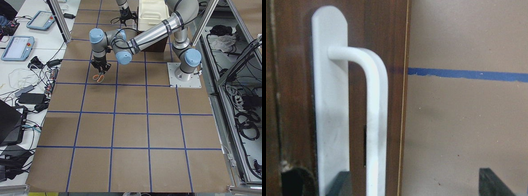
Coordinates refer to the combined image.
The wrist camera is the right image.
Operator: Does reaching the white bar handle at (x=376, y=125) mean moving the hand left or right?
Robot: Left, judging by the image.
